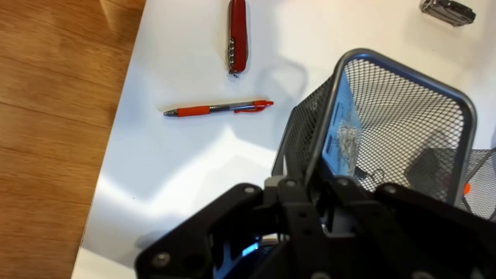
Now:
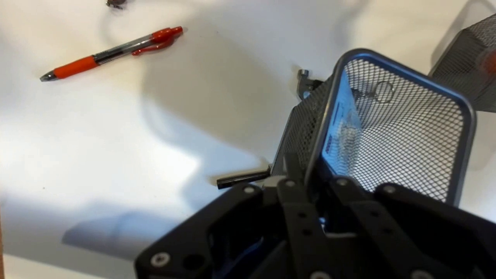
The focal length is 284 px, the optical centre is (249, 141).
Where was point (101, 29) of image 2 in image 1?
[219, 88]
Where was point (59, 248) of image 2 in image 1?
[130, 249]
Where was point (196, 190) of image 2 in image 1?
hidden
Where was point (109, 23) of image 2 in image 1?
[226, 85]
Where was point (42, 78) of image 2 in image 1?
[165, 113]
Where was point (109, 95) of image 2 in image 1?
[208, 137]
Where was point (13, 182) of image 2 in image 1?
[111, 188]
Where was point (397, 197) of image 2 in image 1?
on the gripper
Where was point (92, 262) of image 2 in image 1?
hidden
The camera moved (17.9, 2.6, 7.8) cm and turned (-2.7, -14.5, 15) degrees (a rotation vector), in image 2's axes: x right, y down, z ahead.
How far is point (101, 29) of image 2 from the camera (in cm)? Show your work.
Same point in image 1: (219, 88)
Lens distortion: small
With the camera's turn undone = (219, 88) rotated by (2.7, 14.5, -15) degrees = (276, 74)
Shift in x = 276 - 101 = 175 px
Pixels from centre = 276 - 249 = 27 px
Depth = (focal length × move right - pixels from centre × move ahead) / shift = (284 × 17.9 - 27 × 7.8) / 175 = (5083.6 - 210.6) / 175 = 4873 / 175 = 27.8 cm
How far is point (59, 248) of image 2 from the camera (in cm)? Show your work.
Same point in image 1: (130, 249)
Lens distortion: small
With the camera's turn undone = (130, 249) rotated by (2.7, 14.5, -15) degrees = (236, 244)
Shift in x = 236 - 59 = 177 px
Pixels from centre = 236 - 249 = -13 px
Depth = (focal length × move right - pixels from centre × move ahead) / shift = (284 × 17.9 - (-13) × 7.8) / 177 = (5083.6 - (-101.4)) / 177 = 5185 / 177 = 29.3 cm
